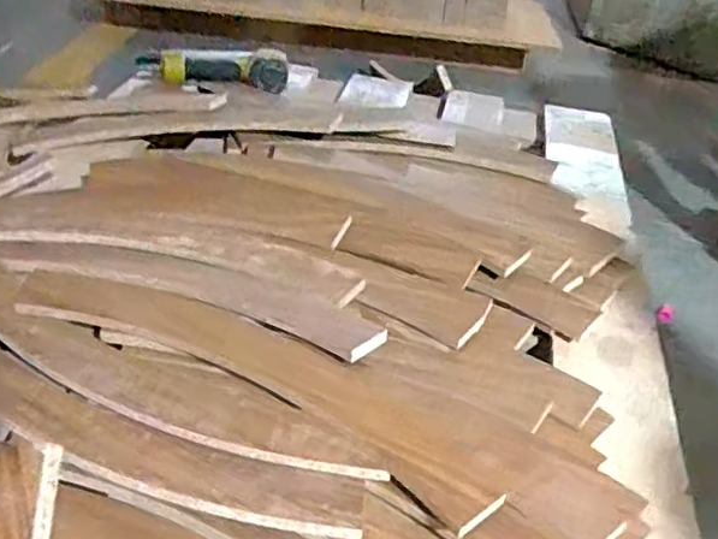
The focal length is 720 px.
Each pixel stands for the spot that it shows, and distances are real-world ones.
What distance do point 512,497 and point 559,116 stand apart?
2.850ft

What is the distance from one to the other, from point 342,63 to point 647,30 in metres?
0.89

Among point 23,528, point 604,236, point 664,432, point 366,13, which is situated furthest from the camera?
point 366,13

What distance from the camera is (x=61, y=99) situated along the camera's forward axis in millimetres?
1432

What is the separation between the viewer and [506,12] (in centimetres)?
167.0

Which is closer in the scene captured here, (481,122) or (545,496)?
(545,496)

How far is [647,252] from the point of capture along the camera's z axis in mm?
1105

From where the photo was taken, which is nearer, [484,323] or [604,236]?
[484,323]

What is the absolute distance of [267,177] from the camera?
89.0 centimetres

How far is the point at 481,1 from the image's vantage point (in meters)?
1.65

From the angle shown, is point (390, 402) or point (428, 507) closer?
point (428, 507)

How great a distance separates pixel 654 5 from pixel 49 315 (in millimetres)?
1881

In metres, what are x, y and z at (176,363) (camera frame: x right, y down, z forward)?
(-0.151, 0.078, 0.595)

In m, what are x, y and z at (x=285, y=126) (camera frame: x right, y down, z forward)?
(-0.115, -0.223, 1.129)

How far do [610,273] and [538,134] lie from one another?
460 millimetres

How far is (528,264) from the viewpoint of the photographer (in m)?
0.78

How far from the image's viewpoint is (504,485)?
520 millimetres

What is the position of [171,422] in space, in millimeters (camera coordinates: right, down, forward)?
(-142, 116, 543)

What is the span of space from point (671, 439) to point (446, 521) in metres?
0.26

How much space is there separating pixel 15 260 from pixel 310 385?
1.029ft

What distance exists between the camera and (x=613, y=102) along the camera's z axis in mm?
1755

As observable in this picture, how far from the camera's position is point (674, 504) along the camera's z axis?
0.58 m

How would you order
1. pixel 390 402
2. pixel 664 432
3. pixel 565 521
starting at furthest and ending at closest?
pixel 664 432, pixel 390 402, pixel 565 521
